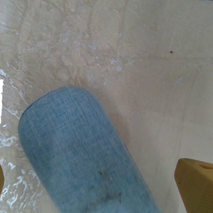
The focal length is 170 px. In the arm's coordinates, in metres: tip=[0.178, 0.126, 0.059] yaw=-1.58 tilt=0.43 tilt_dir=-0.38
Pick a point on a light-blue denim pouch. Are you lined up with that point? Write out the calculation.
Light-blue denim pouch: pixel (79, 155)
Going straight down, the gripper lands at: (84, 161)
Offset right in the image ≈ -0.002 m
Offset up in the image ≈ 0.003 m
Image right, in the arm's axes = (cos(yaw), sin(yaw)) = (cos(-1.58), sin(-1.58)) = (-0.009, -1.000)
Image up, in the arm's axes = (-sin(yaw), cos(yaw)) = (1.000, -0.009)
Move = offset right · image right + offset up · image up = -0.002 · (-0.009, -1.000) + 0.003 · (1.000, -0.009) = (0.003, 0.002) m
Target = tip + move = (0.178, 0.126) + (0.003, 0.002) = (0.181, 0.128) m
Length of the move = √(0.003² + 0.002²) = 0.004 m
Lined up (within 0.02 m)? 0.004 < 0.02, so yes
